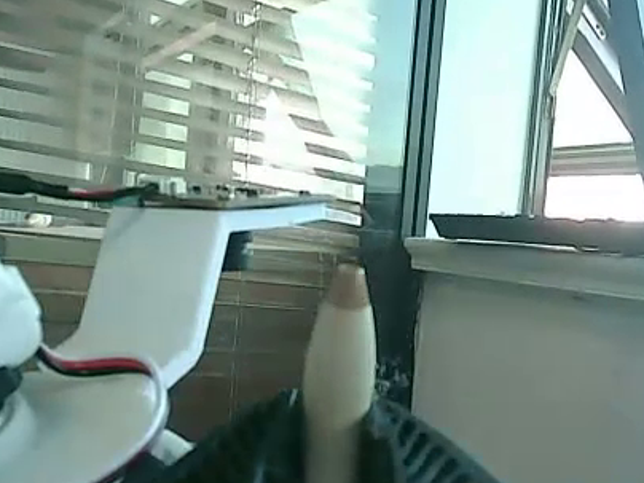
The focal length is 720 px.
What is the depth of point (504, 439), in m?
0.648
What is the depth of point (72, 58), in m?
0.595
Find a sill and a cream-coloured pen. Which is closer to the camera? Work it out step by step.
Sill: at (643, 265), depth ≈ 49.6 cm
Cream-coloured pen: at (332, 434), depth ≈ 12.3 cm
Comparison: 12.3 < 49.6
Closer: cream-coloured pen
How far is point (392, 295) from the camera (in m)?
0.755
